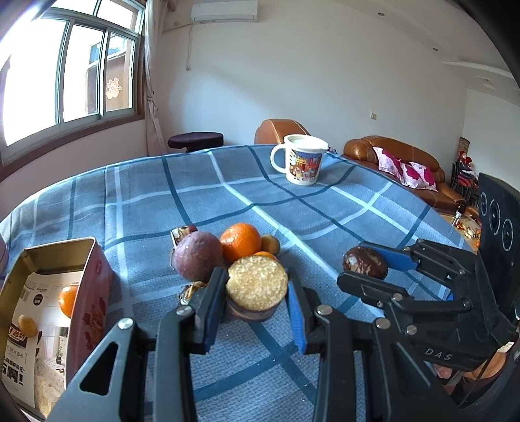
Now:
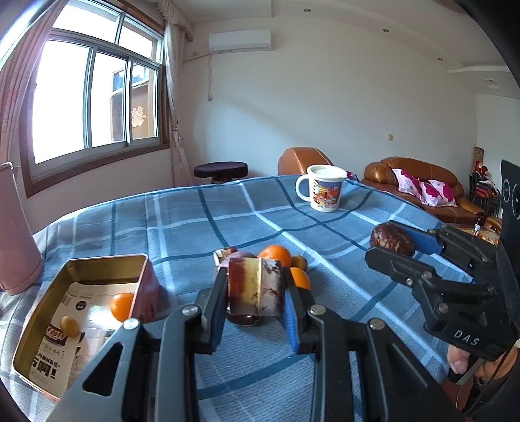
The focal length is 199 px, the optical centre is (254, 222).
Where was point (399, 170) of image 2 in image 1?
[380, 149]
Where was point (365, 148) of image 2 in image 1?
[347, 124]
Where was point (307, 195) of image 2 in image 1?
[283, 166]
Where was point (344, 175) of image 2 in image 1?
[324, 147]
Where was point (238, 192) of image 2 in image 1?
[206, 161]
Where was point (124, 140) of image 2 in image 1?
[97, 113]
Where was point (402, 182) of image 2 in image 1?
[383, 161]
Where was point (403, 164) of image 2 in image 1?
[384, 143]
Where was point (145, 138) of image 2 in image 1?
[119, 110]
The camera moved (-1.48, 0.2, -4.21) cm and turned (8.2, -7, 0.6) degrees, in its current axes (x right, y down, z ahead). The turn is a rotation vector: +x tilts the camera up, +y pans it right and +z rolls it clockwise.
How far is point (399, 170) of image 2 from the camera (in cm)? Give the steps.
In image 1: (380, 149)
Lens distortion: too large to triangulate
Depth ~ 188.4 cm
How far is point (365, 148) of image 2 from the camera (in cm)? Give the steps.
In image 1: (347, 124)
Lens distortion: too large to triangulate
Depth ~ 225.0 cm
